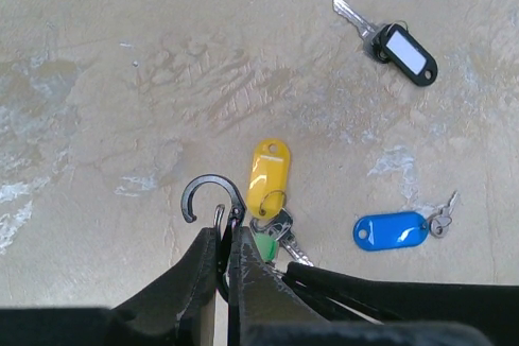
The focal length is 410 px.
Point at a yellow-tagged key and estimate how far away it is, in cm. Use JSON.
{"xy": [266, 195], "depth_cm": 24.6}
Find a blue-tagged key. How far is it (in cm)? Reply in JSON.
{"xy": [403, 229], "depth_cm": 25.9}
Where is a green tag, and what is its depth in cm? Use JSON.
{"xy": [271, 247], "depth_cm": 25.0}
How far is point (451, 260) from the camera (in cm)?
26.6
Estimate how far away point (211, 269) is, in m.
0.101
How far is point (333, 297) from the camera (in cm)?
12.7
